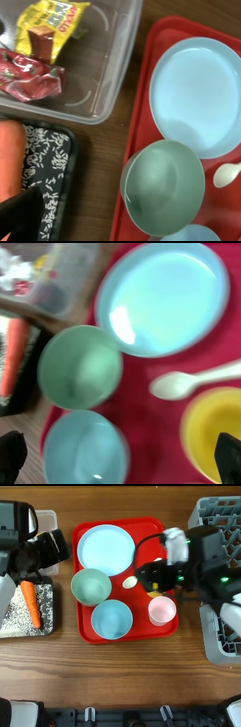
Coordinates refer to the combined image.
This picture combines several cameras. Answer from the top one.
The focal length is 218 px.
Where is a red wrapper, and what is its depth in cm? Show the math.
Position in the image: (3, 67)
Edges: (2, 91), (14, 52)
Size in pixels = sqrt((14 - 2)^2 + (91 - 52)^2) = 41 px
Physical size ≈ 4.7 cm
Depth = focal length * physical size / size in pixels = 218 * 4.7 / 41 = 25.0 cm
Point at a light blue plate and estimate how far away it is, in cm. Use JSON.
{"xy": [203, 94], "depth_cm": 34.9}
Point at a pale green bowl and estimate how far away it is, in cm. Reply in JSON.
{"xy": [163, 186], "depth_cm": 32.3}
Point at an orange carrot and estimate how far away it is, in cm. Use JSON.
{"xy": [4, 157], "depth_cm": 23.3}
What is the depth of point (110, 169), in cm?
30.5
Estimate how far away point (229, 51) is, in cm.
35.3
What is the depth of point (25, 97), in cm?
23.6
